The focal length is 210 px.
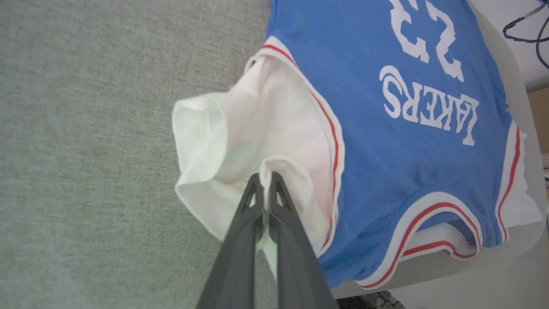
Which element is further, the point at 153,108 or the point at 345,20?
the point at 345,20

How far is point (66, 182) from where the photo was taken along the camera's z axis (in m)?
0.093

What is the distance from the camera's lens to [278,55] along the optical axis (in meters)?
0.110

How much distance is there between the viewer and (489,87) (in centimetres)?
25.6

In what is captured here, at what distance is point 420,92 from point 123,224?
242 mm

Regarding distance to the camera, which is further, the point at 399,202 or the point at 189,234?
the point at 399,202

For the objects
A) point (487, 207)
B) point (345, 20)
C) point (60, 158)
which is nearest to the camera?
point (60, 158)

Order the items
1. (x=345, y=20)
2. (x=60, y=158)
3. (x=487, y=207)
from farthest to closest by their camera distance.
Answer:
(x=487, y=207) > (x=345, y=20) > (x=60, y=158)

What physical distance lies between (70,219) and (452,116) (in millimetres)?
310

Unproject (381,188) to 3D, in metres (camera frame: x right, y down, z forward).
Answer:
(0.080, 0.018, 0.154)

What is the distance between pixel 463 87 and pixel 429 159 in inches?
4.67

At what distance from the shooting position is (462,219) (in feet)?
0.655

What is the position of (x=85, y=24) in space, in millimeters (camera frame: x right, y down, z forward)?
(-91, -67, 94)

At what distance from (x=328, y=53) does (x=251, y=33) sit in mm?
53

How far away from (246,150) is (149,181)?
53 millimetres

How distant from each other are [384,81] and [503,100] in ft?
0.809

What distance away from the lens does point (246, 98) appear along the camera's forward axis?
0.327 feet

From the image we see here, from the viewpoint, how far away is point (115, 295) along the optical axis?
0.103 meters

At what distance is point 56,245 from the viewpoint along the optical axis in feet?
0.302

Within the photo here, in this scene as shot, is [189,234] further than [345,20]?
No

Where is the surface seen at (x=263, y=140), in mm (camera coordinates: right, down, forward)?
(-6, -14, 116)

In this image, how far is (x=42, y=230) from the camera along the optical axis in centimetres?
8.9

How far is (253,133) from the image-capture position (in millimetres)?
110
